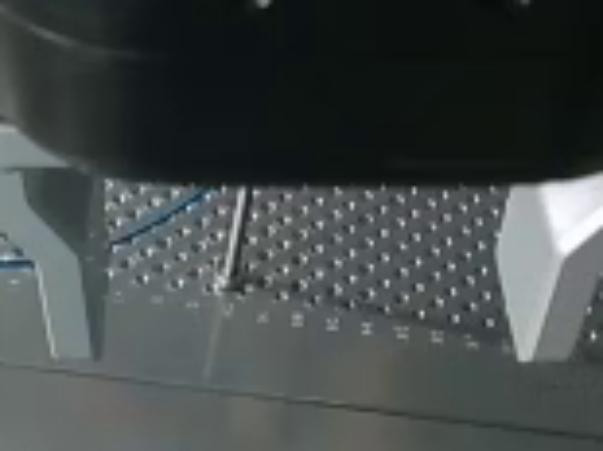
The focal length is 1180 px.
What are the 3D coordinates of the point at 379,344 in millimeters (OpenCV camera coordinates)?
(43, 66, 661)

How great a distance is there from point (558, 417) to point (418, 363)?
3.14 inches

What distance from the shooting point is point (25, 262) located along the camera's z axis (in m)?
0.652

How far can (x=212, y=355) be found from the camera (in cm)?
63.5

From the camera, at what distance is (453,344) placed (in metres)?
0.671

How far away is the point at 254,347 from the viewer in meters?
0.644

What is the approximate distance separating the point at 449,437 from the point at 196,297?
15.9cm

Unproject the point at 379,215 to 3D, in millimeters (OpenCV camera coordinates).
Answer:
(48, -6, 730)

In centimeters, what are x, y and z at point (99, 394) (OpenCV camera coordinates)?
(-10.5, 8.8, 60.5)

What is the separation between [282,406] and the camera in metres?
0.620

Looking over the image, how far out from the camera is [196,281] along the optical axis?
669 mm

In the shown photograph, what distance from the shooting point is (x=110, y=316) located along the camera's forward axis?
0.641m

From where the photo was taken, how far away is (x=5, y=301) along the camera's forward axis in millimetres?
636

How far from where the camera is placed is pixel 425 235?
72.7 cm
